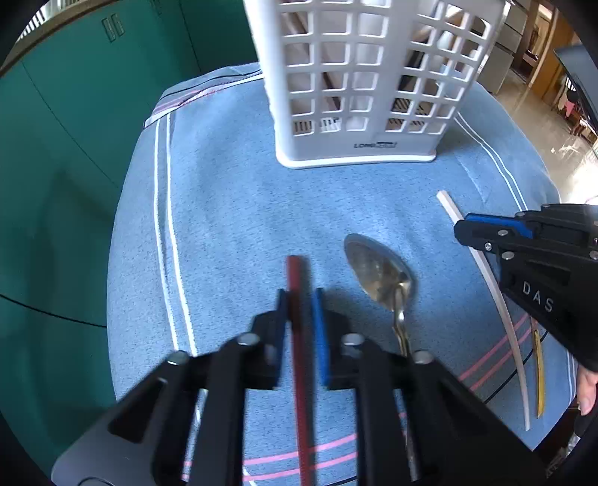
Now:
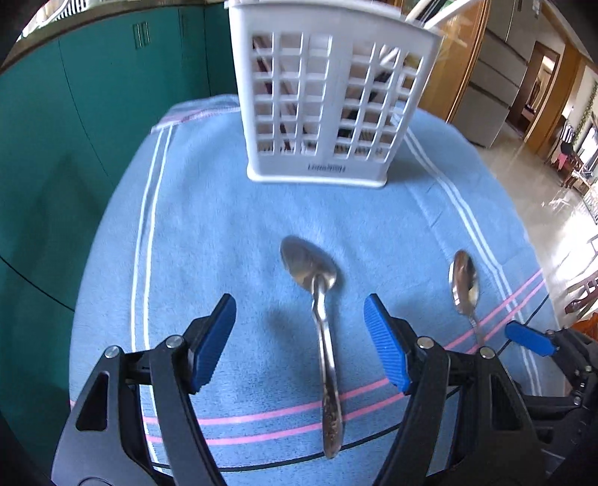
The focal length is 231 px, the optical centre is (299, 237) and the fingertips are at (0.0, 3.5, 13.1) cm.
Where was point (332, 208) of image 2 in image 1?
[388, 195]
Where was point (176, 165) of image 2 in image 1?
[185, 162]
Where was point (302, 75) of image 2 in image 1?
[351, 38]
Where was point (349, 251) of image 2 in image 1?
[416, 245]
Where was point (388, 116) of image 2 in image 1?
[449, 84]
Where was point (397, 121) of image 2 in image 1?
[457, 89]
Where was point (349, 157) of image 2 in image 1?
[402, 132]
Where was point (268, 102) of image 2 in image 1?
[306, 72]
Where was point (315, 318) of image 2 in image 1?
[397, 334]
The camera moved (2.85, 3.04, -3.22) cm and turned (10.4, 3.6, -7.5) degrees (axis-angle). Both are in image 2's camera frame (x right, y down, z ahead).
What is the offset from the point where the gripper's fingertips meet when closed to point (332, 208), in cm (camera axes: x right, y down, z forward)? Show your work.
Same point in image 1: (388, 195)
Lens distortion: too large to triangulate
Depth by eye: about 19.7 cm
Right of the camera = (x - centre x) * depth / focal length = (332 - 299) * 19.7 / 231 = 2.8 cm
Down from the camera = (y - centre y) * depth / focal length = (208 - 237) * 19.7 / 231 = -2.5 cm
From the fingertips = (right, down, depth) - fingertips = (2.8, -2.5, 19.7) - (0.0, 3.5, 13.1) = (2.8, -6.0, 6.6) cm
Between the fingers? no
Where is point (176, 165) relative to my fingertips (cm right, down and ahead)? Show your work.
Same point in image 1: (185, 162)
Lens distortion: large, but it has little effect on this depth
Corrected for the turn = (185, 162) rotated by (-10.4, -3.6, 7.5) degrees = (180, 190)
Shift in y = 190 - 165 = 25 px
Pixels from centre = 190 - 237 = -47 px
Depth = (focal length * move down - pixels from centre * move ahead) / shift = (231 * 3.04 - (-47) * (-3.22)) / 25 = (702.24 - 151.34) / 25 = 550.9 / 25 = 22.0 cm
Right of the camera: about -13.7 cm
Down from the camera: about -8.1 cm
From the fingertips = (right, down, depth) - fingertips = (-13.7, -8.1, 22.0) - (0.0, 3.5, 13.1) = (-13.7, -11.6, 8.9) cm
Between the fingers? no
